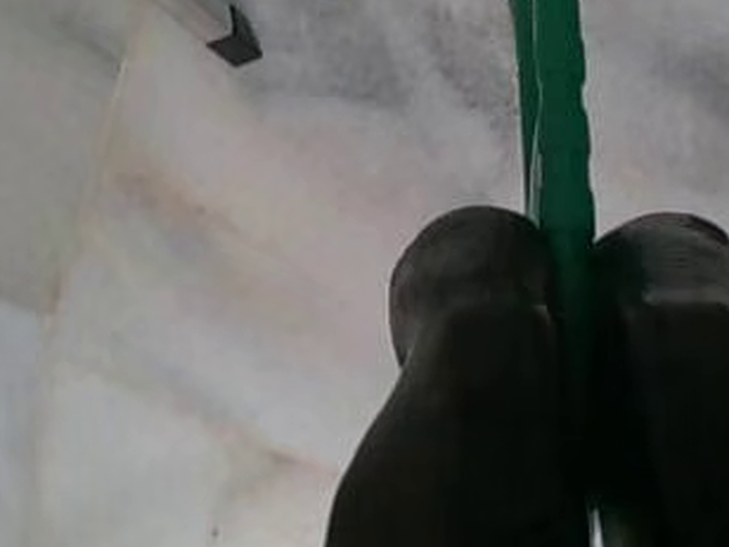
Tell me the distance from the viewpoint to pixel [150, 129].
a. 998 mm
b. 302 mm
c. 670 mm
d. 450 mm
c
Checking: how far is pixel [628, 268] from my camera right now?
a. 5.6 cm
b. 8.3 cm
b
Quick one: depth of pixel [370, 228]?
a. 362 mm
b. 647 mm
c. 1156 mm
b
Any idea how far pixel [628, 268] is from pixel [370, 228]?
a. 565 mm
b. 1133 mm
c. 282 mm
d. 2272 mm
a
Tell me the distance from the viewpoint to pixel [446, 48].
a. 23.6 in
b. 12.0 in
a
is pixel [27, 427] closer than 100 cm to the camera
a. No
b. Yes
b
